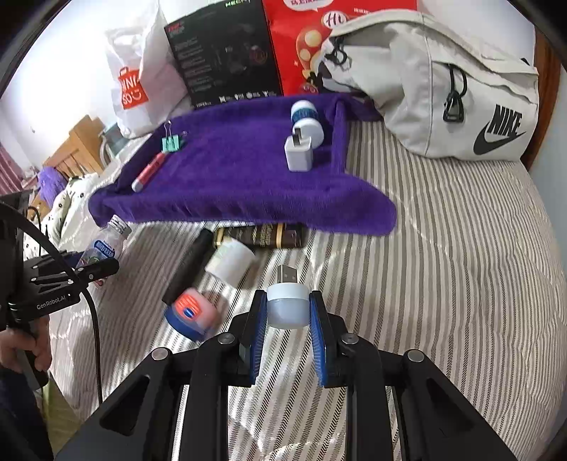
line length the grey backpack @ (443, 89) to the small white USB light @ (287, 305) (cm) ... 25
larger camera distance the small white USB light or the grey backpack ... grey backpack
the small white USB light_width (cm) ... 2
